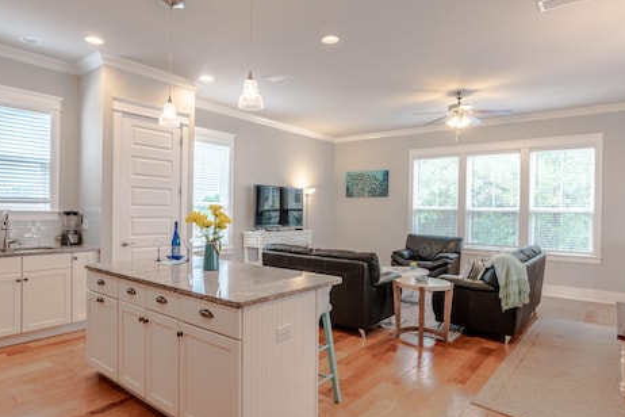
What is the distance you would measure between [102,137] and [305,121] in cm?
378

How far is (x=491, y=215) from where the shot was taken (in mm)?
7057

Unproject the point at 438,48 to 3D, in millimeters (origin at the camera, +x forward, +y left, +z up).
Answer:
(4009, -1203, 1535)

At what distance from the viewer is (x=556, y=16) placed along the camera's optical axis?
337 centimetres

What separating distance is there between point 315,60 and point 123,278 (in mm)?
2922

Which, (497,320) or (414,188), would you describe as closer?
(497,320)

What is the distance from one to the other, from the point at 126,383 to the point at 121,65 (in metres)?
3.23

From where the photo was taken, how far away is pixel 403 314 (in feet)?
16.6

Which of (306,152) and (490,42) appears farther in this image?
(306,152)

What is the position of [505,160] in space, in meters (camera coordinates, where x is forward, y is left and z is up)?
(6.95, -3.17, 0.79)

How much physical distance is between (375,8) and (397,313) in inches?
112

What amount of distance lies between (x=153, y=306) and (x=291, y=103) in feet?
14.0

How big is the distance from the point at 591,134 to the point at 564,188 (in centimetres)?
85

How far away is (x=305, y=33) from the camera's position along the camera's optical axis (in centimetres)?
368

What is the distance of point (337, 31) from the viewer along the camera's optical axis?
12.0 feet

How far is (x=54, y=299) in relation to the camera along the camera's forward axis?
3941mm

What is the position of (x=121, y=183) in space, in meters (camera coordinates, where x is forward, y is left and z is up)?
(4.34, 2.07, 0.27)

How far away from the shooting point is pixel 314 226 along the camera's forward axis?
8.30 meters

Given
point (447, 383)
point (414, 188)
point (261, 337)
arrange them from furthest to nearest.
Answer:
point (414, 188) → point (447, 383) → point (261, 337)

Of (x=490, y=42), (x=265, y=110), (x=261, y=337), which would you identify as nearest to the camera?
(x=261, y=337)

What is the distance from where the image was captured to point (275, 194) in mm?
7049

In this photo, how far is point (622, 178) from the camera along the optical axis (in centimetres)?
598

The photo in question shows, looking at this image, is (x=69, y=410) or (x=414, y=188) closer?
(x=69, y=410)
